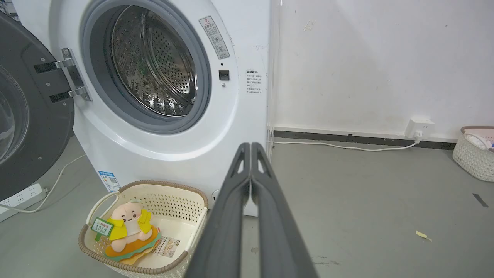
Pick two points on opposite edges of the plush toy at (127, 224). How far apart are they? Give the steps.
Physical span ≈ 14.5 cm
Opposite edges: (123, 204), (134, 257)
Span in the image = sqrt((134 - 123)^2 + (257 - 204)^2) = 54 px
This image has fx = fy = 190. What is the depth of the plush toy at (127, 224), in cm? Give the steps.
Distance from the camera = focal length * physical span / span in the image = 190 * 14.5 / 54 = 51.0 cm
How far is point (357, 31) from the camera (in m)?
0.73
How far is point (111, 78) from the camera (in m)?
0.52
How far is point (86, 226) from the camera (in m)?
0.46
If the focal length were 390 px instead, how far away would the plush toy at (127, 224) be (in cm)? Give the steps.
Distance from the camera = focal length * physical span / span in the image = 390 * 14.5 / 54 = 104.7 cm
